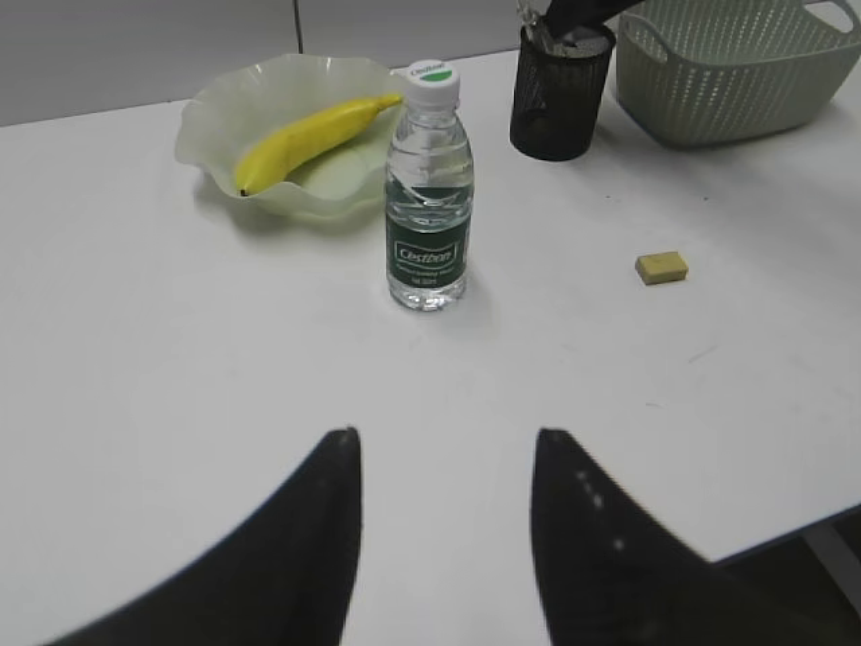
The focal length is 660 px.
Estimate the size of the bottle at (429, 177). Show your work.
True size ≈ 16.7 cm
Opposite edges: (429, 61), (429, 310)
Apparent size = 310 − 61 = 249 px
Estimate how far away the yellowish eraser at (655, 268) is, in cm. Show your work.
True size ≈ 3.6 cm
Opposite edges: (637, 271), (685, 264)
Apparent size = √((685 − 637)² + (271 − 264)²) = 49 px
Distance = focal length × true size ÷ apparent size = 660 × 3.6 ÷ 49 = 48.5 cm
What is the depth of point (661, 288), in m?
0.494
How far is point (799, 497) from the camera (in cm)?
38.0
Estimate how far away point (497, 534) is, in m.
0.360
